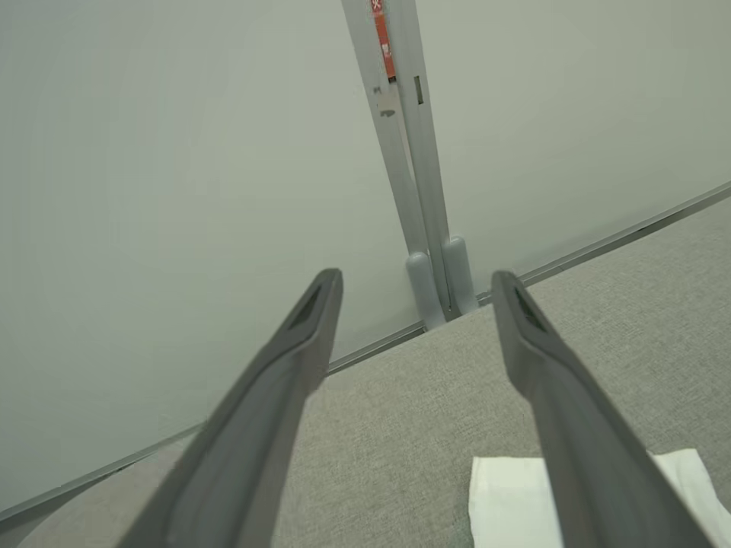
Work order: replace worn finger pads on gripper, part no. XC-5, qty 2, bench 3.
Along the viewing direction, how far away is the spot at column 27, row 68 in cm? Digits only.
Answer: 35.9
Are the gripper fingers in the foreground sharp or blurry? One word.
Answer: Blurry
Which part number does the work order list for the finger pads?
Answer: Part no. XC-5
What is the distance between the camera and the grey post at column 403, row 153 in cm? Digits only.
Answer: 50.3
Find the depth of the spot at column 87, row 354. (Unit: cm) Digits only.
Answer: 55.7
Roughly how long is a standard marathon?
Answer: A marathon is about 42.2 km long.
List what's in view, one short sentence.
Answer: Two gripper fingers, a white cloth-like piece, a grey textured surface, pale panels and metal uprights with a red label.
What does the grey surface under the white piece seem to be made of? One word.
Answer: Fabric
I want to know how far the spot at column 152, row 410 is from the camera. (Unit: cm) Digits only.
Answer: 65.0
